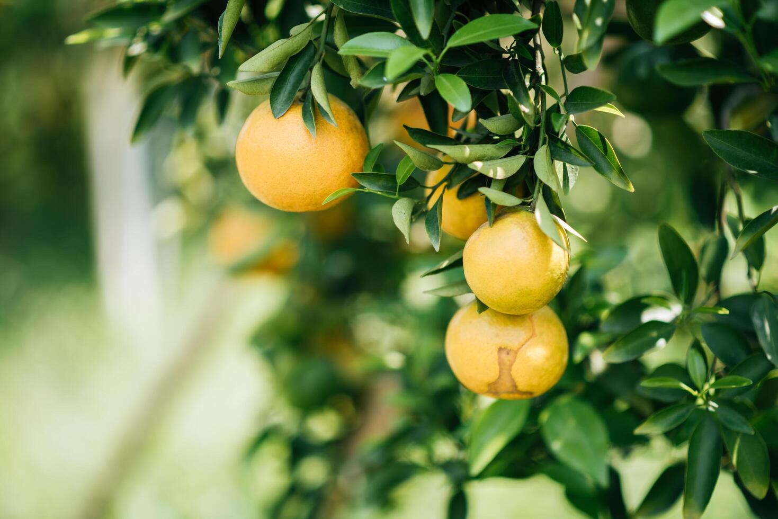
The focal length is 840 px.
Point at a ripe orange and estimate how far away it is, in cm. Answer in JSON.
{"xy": [300, 157], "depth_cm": 45.8}
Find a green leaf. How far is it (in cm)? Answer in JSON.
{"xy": [703, 72], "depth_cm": 41.7}
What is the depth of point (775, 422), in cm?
53.7
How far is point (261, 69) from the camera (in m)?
0.449
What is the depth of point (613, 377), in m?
0.608
